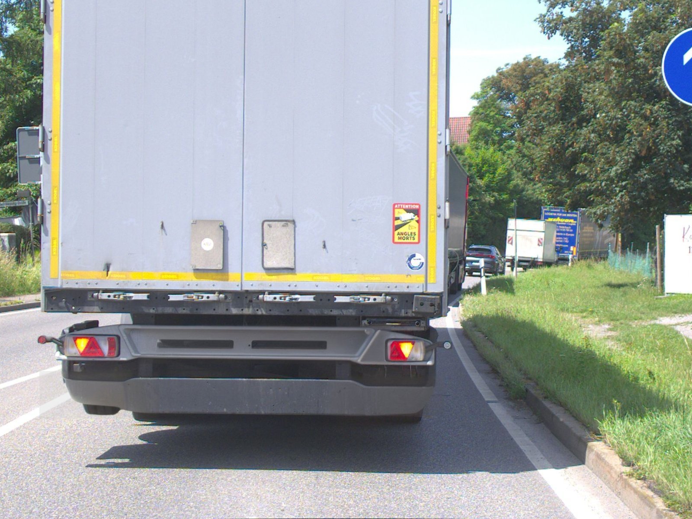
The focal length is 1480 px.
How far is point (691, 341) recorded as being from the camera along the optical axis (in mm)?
22493

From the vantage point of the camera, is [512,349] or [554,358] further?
[512,349]

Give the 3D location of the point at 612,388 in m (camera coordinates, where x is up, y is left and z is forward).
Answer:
(-1.09, -2.27, 12.66)

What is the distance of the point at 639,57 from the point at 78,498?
30.0m

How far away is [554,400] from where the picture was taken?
41.3ft

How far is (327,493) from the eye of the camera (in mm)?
8749

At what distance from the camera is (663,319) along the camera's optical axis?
28187 mm

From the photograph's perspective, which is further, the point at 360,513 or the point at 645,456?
the point at 645,456

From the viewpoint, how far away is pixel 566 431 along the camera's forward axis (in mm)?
11246

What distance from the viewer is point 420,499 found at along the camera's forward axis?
8.90 metres

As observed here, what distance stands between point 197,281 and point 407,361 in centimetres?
140

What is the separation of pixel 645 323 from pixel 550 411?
15.5 m

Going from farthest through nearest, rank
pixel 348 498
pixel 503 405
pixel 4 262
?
pixel 4 262, pixel 503 405, pixel 348 498

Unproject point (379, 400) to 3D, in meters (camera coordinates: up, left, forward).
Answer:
(-0.88, -0.21, 9.25)

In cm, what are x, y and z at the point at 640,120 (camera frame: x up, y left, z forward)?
(347, -738, 3719)

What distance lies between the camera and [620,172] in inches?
1459

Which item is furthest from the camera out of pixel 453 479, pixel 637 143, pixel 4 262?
pixel 637 143

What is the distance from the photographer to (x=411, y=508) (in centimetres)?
845

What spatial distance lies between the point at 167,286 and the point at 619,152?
27924 millimetres

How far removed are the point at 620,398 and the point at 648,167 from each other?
85.3ft

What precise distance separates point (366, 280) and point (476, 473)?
149 cm

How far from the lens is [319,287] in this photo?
9.14m

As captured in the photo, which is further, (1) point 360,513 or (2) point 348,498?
(2) point 348,498
